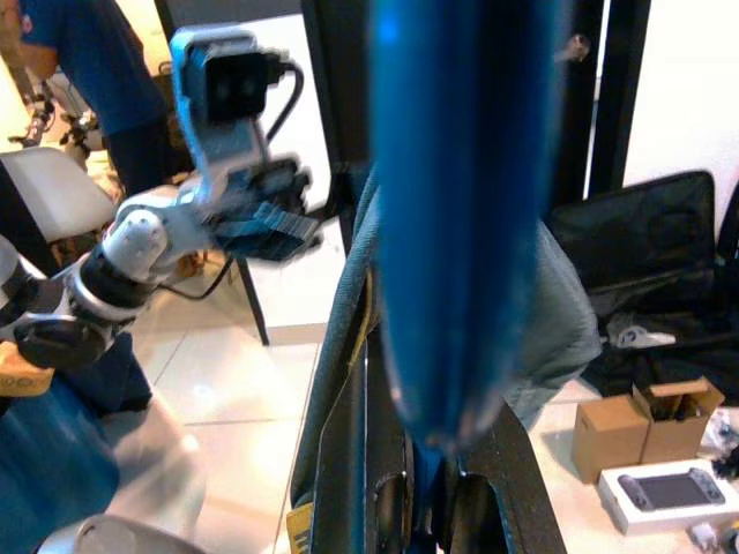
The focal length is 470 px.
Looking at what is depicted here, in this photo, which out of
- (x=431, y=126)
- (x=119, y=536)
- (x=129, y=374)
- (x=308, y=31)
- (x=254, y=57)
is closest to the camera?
(x=431, y=126)

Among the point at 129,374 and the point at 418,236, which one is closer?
the point at 418,236

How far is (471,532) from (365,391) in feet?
0.083

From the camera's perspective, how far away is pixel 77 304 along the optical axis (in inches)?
14.75

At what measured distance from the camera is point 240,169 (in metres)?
0.276

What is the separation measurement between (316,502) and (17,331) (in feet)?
1.357

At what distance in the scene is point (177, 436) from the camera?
74.9 cm

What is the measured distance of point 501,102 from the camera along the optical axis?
0.178ft

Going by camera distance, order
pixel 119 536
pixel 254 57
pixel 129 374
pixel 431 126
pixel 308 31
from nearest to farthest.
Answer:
1. pixel 431 126
2. pixel 254 57
3. pixel 119 536
4. pixel 129 374
5. pixel 308 31

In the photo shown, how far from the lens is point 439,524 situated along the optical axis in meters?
0.069

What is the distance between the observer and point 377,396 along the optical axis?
75 mm

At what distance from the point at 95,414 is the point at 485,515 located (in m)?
0.804

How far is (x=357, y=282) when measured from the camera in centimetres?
10.2

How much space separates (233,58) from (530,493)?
25.6cm

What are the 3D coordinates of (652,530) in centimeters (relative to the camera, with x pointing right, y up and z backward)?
(55.3, -51.1, -89.8)

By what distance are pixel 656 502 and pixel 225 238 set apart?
101.1cm

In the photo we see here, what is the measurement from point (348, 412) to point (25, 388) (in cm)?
62.4

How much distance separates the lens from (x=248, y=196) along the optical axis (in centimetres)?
28.1

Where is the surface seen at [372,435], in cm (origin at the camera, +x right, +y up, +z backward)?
(0.1, -2.5, -6.8)

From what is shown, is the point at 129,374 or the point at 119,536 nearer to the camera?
the point at 119,536

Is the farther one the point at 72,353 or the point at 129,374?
the point at 129,374

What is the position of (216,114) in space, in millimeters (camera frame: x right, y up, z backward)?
(-85, 86, -261)

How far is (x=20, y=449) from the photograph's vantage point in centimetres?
58.8
